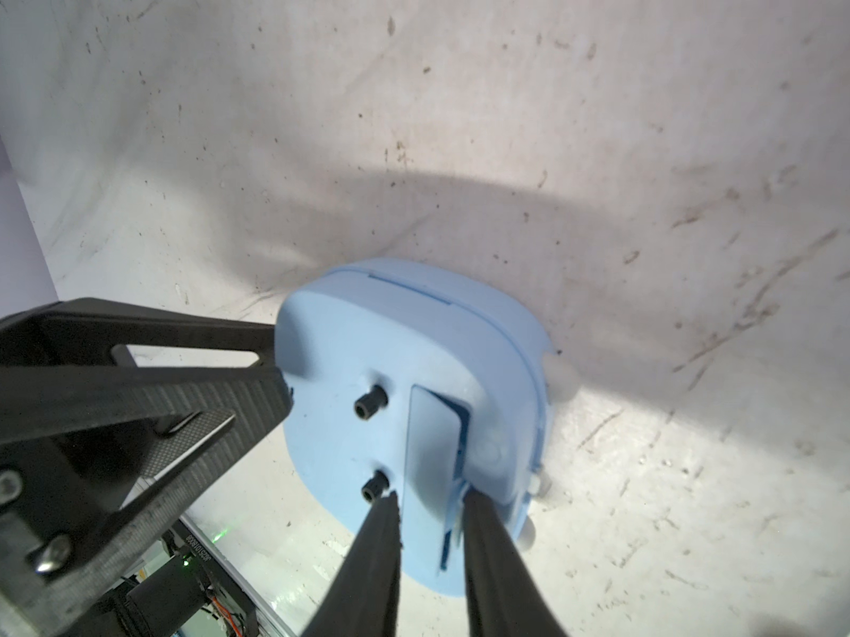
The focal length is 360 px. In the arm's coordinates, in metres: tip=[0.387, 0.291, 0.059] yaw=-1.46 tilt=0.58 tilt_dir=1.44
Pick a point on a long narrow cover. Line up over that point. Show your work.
Long narrow cover: pixel (431, 441)
Where the gripper would land: (436, 507)
Offset right in the image ≈ -0.002 m
Offset up in the image ≈ 0.018 m
Image right, in the arm's axes = (cos(yaw), sin(yaw)) = (cos(-1.46), sin(-1.46)) = (0.111, -0.994)
Image up, in the arm's axes = (-sin(yaw), cos(yaw)) = (0.994, 0.111)
Move = offset right × image right + offset up × image up = -0.002 × (0.111, -0.994) + 0.018 × (0.994, 0.111) = (0.018, 0.004) m
New position = tip + move = (0.387, 0.291) + (0.018, 0.004) = (0.405, 0.295) m
Length of the move = √(0.018² + 0.004²) = 0.018 m
Already lined up (within 0.02 m)? 0.018 < 0.02, so yes
